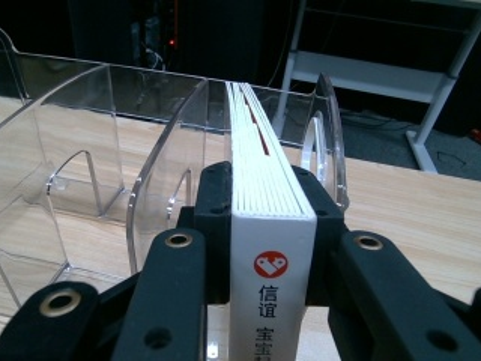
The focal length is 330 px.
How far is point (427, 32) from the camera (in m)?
1.517
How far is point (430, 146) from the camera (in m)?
1.734
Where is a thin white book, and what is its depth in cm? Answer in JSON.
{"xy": [274, 218], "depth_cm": 7.3}
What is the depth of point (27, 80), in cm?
25.7
